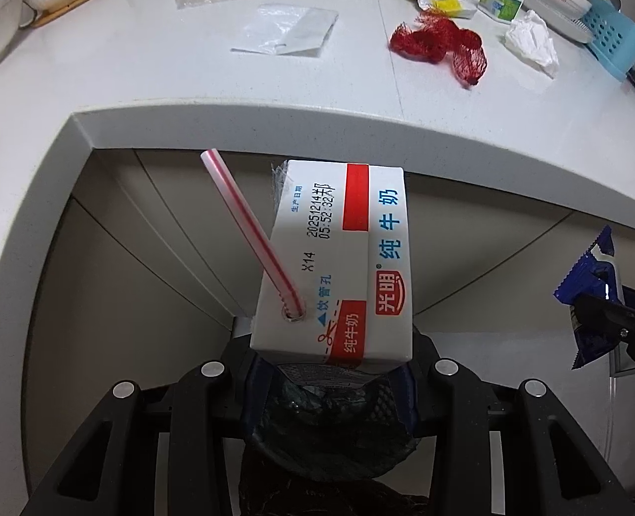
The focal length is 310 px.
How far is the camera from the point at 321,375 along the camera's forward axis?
9.4 centimetres

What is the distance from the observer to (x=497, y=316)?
61.4 centimetres

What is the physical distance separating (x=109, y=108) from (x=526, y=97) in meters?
0.287

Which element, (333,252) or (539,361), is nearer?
(333,252)

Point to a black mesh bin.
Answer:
[330, 430]

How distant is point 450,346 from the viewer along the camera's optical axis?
919mm

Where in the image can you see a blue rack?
(616, 32)

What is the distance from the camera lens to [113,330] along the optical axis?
0.828 ft

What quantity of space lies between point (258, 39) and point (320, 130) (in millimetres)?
84

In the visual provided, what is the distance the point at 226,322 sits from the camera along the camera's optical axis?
2.384 ft

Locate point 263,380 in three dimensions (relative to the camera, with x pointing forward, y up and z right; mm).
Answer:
(85, -36, -16)

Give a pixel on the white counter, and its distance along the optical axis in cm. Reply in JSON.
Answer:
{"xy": [157, 72], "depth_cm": 14.6}

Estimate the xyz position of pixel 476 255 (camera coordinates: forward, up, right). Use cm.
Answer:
(32.1, 0.2, 18.4)

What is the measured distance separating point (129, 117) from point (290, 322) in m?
0.160

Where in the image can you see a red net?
[435, 45]

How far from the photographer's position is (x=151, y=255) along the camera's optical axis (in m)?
0.331

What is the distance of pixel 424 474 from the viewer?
29.32 inches

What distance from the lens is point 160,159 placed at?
20.6 cm

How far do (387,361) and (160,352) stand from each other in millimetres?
391

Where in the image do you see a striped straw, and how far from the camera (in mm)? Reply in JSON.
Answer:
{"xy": [251, 231], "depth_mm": 70}

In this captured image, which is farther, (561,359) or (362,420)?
(561,359)

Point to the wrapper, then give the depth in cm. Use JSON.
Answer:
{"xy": [586, 278], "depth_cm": 12.4}

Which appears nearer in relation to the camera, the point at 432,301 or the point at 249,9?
the point at 249,9
